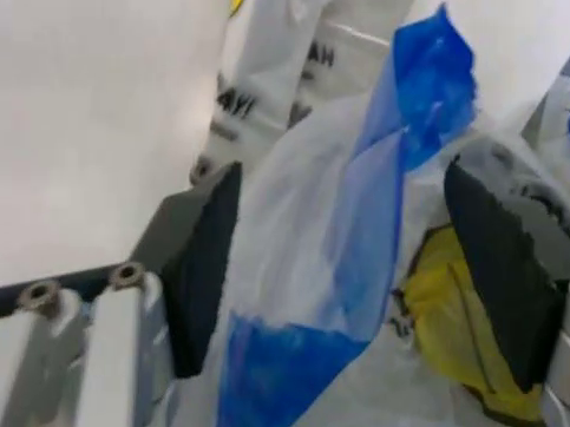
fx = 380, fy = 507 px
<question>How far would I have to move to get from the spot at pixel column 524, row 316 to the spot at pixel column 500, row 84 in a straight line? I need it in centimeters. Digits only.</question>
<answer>56.7</answer>
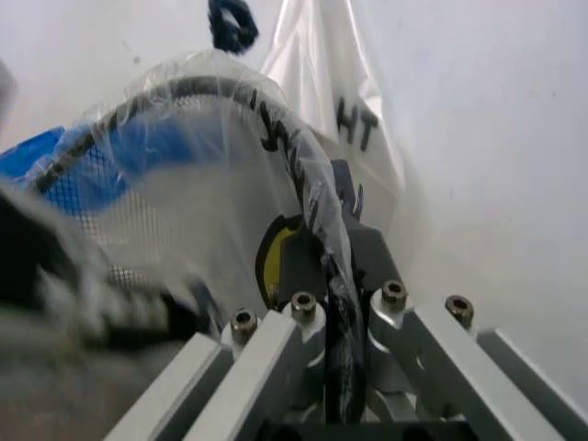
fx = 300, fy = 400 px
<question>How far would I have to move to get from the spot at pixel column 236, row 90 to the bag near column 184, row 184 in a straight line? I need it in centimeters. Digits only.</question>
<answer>6.6</answer>
